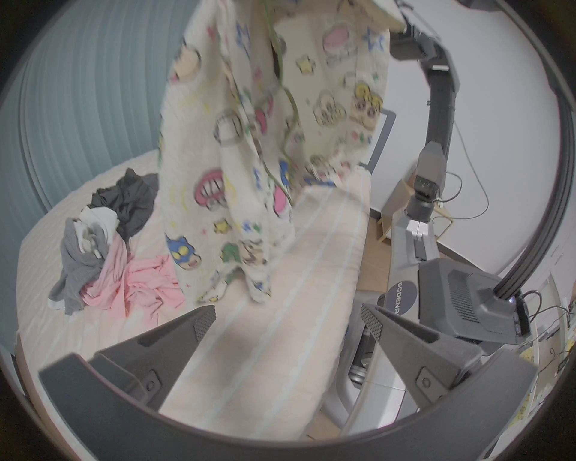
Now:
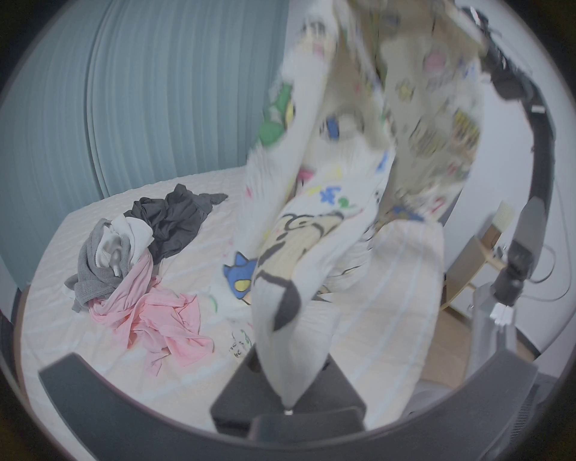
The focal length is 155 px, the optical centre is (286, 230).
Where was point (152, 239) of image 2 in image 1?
[118, 221]
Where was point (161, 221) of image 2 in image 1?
[120, 205]
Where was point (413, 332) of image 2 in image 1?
[343, 247]
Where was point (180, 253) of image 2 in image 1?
[143, 229]
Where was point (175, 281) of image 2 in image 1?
[147, 251]
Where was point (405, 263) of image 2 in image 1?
[333, 201]
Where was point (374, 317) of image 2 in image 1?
[309, 239]
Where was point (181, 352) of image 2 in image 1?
[171, 297]
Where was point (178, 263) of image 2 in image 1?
[144, 237]
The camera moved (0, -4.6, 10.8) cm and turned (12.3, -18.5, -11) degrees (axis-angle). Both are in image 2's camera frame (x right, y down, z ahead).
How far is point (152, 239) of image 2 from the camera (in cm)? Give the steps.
Same point in image 1: (118, 221)
Lens distortion: too large to triangulate
Depth by eye ≈ 30.5 cm
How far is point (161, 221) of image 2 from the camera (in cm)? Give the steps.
Same point in image 1: (120, 205)
Lens distortion: too large to triangulate
Depth by eye ≈ 35.1 cm
